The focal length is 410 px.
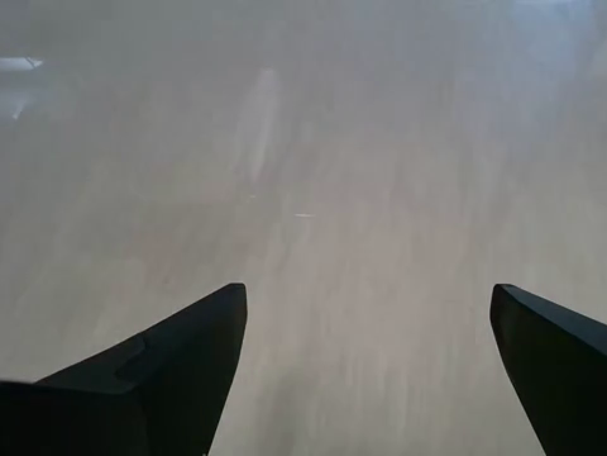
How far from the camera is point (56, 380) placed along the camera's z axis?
6.2cm

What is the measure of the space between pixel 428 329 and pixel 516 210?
66 millimetres

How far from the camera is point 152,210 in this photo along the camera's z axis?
0.600 feet

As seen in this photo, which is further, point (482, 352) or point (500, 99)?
point (500, 99)

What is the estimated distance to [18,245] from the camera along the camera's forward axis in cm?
17.9

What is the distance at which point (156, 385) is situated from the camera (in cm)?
6.6

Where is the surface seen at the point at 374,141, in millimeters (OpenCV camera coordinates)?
(34, -41, 193)

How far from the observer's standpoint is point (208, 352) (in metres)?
0.08

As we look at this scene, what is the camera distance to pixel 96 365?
0.07 metres

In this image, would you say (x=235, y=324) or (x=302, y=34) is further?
(x=302, y=34)

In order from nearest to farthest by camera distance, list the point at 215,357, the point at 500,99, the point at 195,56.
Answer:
the point at 215,357 < the point at 500,99 < the point at 195,56

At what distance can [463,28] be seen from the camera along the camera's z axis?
0.767 feet

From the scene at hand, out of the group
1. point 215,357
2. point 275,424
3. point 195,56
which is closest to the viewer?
point 215,357

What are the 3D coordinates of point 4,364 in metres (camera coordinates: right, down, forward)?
(-0.109, 0.050, 0.151)

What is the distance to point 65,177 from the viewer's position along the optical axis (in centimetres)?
19.8

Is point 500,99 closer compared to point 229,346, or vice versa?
point 229,346

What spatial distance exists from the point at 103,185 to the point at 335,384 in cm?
13.9

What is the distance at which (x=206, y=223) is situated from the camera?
177mm

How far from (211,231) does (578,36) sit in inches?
8.87

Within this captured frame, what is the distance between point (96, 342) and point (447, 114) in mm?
182

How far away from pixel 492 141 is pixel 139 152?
16.9 cm

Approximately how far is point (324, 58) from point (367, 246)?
121 mm

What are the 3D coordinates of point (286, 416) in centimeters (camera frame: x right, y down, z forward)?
(-0.6, 6.1, 13.3)
